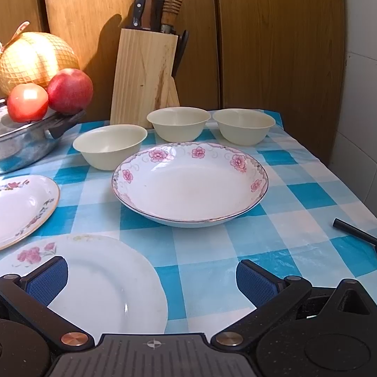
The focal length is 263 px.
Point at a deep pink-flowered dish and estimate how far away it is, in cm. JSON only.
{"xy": [188, 183], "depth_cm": 33.0}
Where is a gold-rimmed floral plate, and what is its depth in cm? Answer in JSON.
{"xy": [4, 215], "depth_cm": 30.6}
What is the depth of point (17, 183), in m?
0.359
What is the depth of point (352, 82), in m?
0.489
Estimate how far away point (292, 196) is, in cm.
30.0
